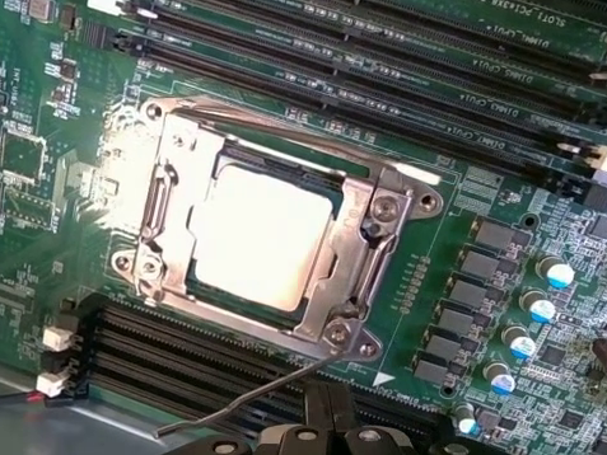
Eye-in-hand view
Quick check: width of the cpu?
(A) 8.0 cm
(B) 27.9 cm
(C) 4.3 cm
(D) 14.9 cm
(C) 4.3 cm
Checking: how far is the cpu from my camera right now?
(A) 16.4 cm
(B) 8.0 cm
(A) 16.4 cm
